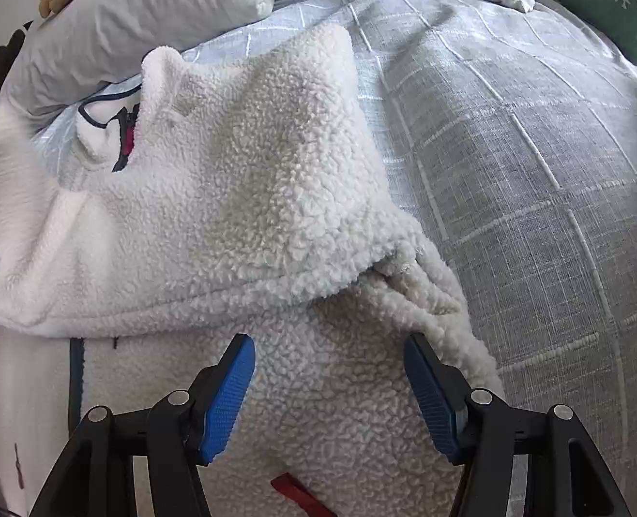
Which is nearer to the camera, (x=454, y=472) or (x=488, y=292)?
(x=454, y=472)

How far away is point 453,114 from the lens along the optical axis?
15.3 centimetres

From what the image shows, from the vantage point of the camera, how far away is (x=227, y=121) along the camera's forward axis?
0.578ft

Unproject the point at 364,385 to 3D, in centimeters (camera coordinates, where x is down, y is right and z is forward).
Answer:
(5.3, 1.9, 11.5)

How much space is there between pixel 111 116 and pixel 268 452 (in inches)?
15.32

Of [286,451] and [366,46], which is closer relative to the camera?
[286,451]

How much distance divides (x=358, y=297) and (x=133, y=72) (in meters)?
0.46

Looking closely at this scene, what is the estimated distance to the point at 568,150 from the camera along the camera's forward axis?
11.3cm

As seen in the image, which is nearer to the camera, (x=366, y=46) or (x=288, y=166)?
(x=288, y=166)

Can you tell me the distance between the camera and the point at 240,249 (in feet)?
0.40

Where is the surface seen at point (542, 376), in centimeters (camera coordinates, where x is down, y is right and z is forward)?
(4.9, 9.2, 9.0)

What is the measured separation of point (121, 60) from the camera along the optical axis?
296 mm

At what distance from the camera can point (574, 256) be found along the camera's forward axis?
0.323 feet

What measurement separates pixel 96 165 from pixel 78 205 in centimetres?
11.9

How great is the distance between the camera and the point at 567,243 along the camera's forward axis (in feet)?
0.33

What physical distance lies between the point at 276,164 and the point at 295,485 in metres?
0.14

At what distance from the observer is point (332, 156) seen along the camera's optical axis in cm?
11.9

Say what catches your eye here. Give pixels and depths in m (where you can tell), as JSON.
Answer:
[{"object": "folded shoulder", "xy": [308, 232], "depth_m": 0.110}, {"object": "cream fleece jacket", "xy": [250, 193], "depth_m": 0.133}, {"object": "grey checked bedspread", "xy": [545, 174], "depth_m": 0.116}, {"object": "grey pillow", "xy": [144, 4]}]
